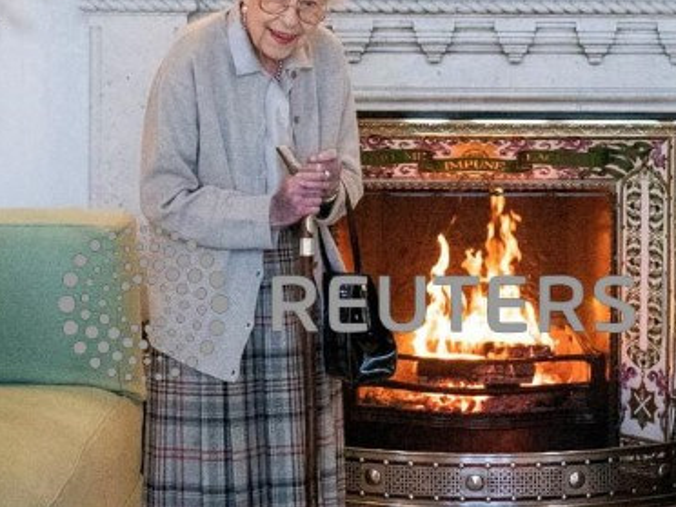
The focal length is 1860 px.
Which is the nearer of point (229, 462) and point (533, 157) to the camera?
point (229, 462)

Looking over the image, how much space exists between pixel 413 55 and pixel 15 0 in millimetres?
1003

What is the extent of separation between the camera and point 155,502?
3.02m

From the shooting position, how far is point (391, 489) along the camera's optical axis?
4.39m

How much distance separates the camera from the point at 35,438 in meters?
3.33

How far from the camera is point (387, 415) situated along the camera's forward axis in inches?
188

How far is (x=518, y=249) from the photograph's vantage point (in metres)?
4.88

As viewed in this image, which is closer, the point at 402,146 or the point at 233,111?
the point at 233,111

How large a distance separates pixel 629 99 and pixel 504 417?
34.3 inches

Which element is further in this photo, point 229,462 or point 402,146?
point 402,146

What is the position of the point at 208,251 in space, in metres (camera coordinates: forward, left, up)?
(2.95, 0.20, 0.00)

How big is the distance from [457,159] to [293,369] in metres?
1.87

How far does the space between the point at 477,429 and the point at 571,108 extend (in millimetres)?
856

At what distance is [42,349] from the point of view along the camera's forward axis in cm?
388

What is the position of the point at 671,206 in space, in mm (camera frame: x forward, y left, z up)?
(4748, -857, 122)

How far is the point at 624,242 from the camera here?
4790 mm

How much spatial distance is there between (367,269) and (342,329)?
6.72ft

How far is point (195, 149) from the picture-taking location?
9.74ft

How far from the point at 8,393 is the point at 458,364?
4.73 feet

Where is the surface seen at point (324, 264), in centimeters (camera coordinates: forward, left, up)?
(309, 2, -2)

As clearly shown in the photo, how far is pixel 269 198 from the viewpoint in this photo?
114 inches
